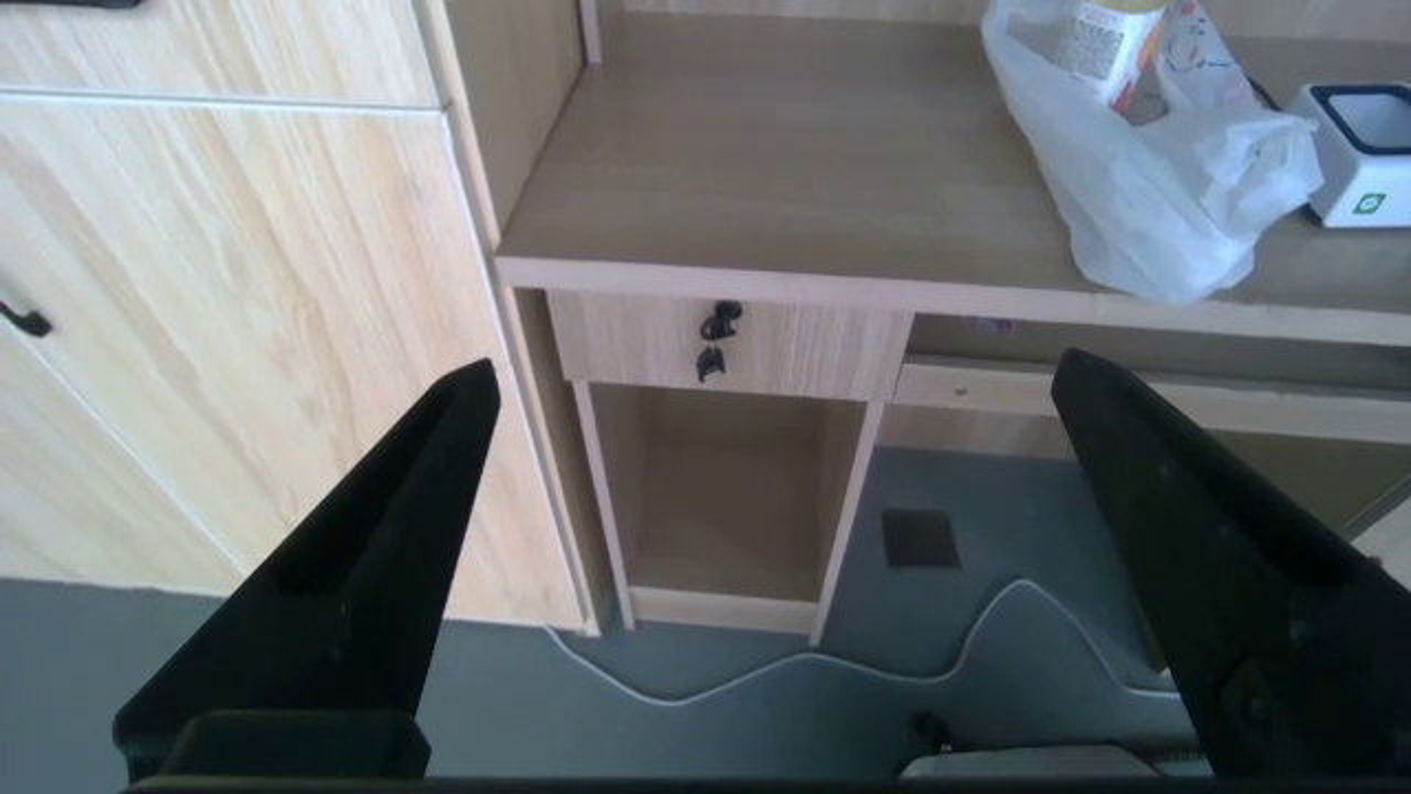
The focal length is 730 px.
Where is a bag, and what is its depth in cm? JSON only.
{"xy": [1173, 188], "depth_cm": 42.7}
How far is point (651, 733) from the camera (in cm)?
90.1
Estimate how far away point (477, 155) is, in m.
0.453
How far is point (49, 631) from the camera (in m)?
0.974
